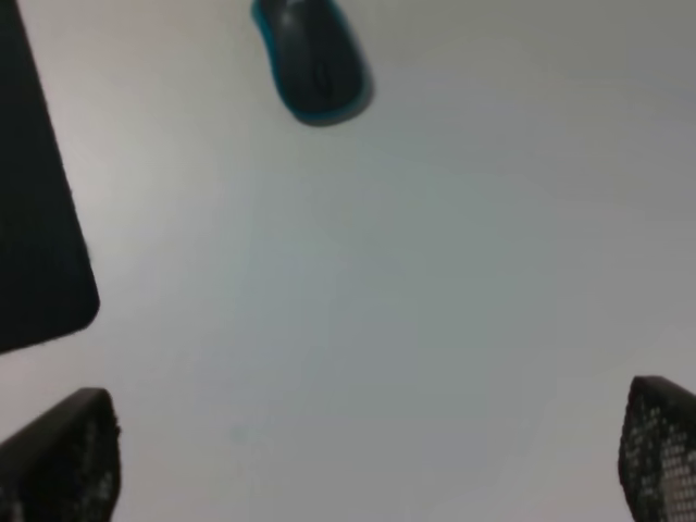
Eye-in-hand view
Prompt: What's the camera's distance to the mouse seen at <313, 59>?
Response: 41.6 cm

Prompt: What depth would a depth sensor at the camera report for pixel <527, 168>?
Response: 45.5 cm

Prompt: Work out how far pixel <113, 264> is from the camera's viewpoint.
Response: 42.2 cm

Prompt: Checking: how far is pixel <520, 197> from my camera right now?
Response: 45.0 cm

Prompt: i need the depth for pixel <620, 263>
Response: 44.5 cm

